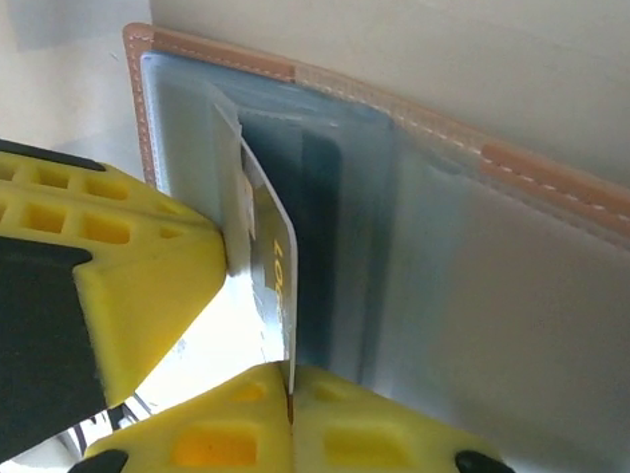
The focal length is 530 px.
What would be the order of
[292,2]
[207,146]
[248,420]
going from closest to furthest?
1. [248,420]
2. [292,2]
3. [207,146]

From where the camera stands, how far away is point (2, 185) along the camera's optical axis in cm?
10.6

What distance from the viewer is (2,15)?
20.5 cm

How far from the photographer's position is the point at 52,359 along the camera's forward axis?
0.324 ft

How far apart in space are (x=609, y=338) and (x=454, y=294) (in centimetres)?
2.4

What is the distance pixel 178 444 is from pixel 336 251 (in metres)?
0.05

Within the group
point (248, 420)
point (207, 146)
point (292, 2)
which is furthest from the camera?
point (207, 146)

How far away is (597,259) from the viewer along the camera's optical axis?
7.3 cm

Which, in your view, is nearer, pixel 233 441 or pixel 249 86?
pixel 233 441

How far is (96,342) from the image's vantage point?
0.10 meters

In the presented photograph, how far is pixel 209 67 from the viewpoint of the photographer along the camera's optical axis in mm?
113

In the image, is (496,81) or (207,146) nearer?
(496,81)

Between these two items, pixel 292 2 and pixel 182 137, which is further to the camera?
pixel 182 137

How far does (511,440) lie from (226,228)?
2.83 inches

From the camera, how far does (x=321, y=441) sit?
0.223 feet

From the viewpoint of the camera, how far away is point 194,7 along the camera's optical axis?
11.3cm

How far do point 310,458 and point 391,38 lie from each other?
6.1cm

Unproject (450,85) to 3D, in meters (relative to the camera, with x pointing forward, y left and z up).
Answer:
(0.078, -0.020, 0.023)

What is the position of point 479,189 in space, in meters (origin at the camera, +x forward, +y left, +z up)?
(0.082, -0.025, 0.007)

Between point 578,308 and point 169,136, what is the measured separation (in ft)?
0.32

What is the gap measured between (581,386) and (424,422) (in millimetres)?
28

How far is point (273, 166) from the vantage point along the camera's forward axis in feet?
0.34

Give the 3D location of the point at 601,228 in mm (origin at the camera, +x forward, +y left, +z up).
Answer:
(71, -38, 1)
